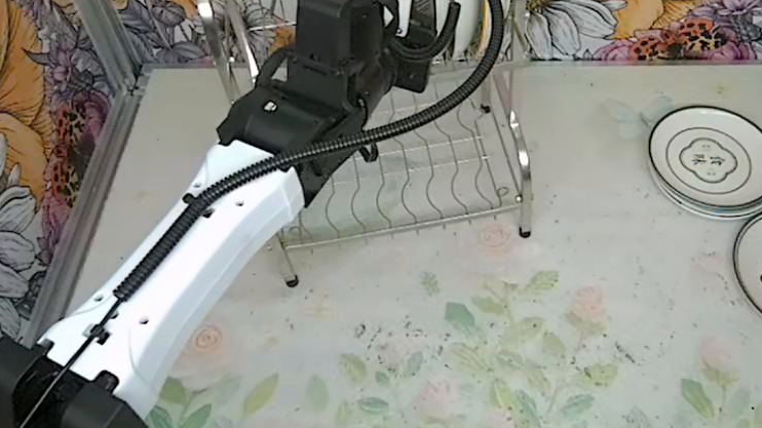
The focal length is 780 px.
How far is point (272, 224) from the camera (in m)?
0.54
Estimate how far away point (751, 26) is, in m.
1.23
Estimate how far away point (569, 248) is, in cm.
102.8
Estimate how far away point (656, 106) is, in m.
1.20
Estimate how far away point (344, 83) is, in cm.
57.7
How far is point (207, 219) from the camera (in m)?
0.50
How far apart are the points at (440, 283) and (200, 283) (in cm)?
53.4
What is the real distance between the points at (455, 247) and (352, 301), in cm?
15.0
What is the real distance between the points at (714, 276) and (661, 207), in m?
0.12
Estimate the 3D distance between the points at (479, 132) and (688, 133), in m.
0.30
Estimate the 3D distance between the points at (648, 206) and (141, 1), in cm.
81.1
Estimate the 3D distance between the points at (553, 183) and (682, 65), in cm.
35.8
